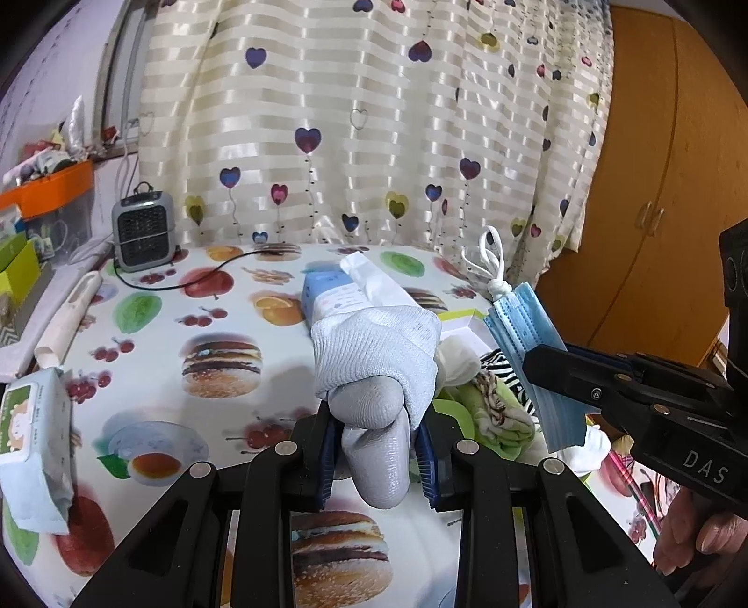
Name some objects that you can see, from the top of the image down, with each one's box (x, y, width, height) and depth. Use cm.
gray portable heater: [112, 191, 64, 81]; 34.3 cm
blue tissue pack: [301, 269, 71, 58]; 31.4 cm
storage box: [438, 309, 59, 48]; 42.3 cm
white rolled sock: [435, 335, 46, 57]; 27.1 cm
green rolled cloth: [439, 370, 96, 90]; 20.0 cm
white rolled sock: [557, 425, 54, 52]; 20.4 cm

